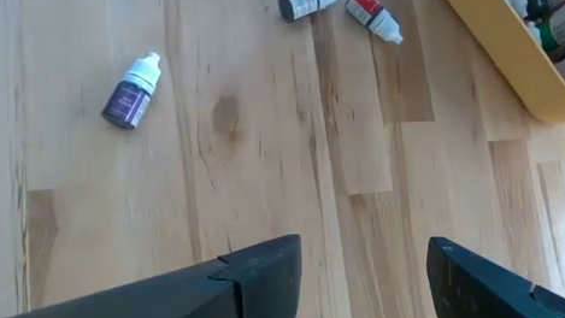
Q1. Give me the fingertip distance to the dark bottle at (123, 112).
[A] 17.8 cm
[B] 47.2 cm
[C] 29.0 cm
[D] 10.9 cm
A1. [A]

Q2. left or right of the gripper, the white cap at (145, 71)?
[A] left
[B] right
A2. [A]

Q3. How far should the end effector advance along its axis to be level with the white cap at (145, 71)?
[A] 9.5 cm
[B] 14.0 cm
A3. [B]

